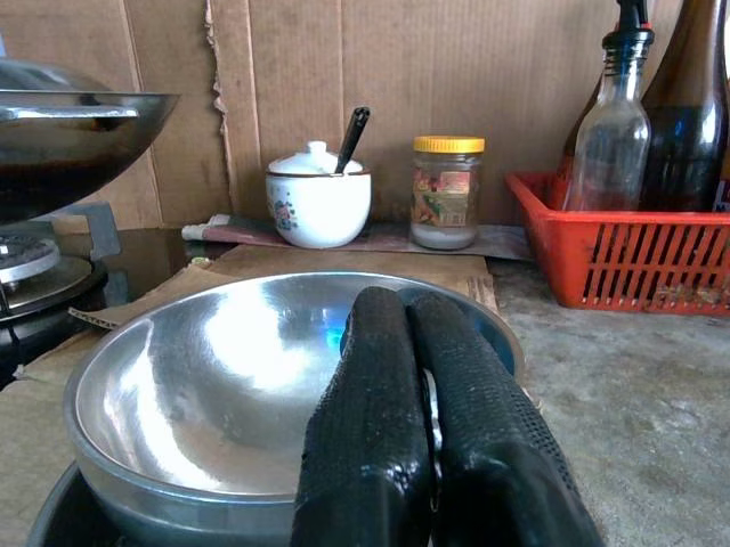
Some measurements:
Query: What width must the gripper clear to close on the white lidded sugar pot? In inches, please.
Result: 4.3in
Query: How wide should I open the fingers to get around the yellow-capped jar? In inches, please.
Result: 2.7in
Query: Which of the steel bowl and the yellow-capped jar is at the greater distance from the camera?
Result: the yellow-capped jar
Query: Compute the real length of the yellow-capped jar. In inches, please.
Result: 4.5in
